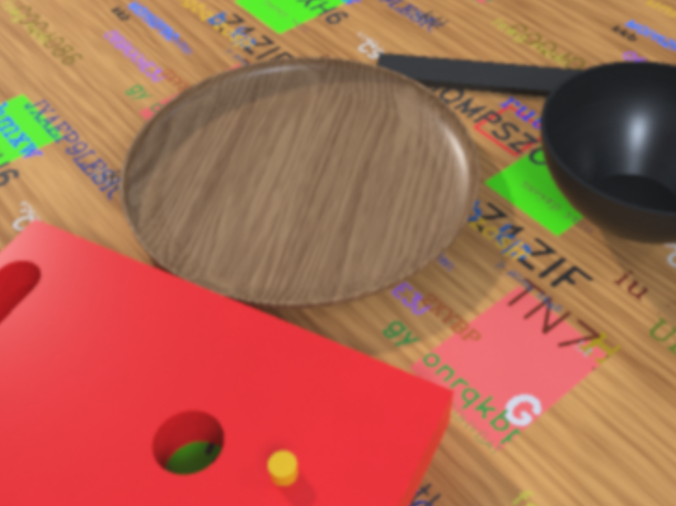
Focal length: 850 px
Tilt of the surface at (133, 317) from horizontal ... 0°
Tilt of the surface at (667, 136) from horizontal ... 51°
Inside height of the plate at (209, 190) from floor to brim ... 0.012 m
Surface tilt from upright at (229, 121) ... 89°
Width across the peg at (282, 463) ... 0.010 m
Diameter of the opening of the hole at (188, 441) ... 0.027 m
